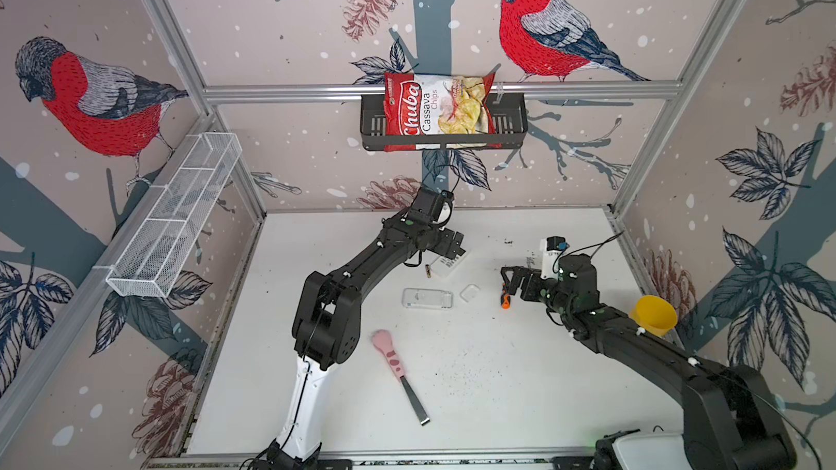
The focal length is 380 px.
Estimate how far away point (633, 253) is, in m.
1.18
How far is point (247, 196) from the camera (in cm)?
120.1
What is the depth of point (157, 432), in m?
0.80
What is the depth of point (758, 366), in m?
0.76
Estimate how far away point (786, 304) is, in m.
0.69
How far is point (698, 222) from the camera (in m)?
0.91
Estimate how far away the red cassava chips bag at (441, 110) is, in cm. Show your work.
Endpoints: (441, 72), (441, 149)
Physical size ~ 17.4 cm
Size in pixels = 149 - 72 = 77 px
Distance = focal length * physical size / size in pixels = 380 * 17.4 / 77 = 85.9 cm
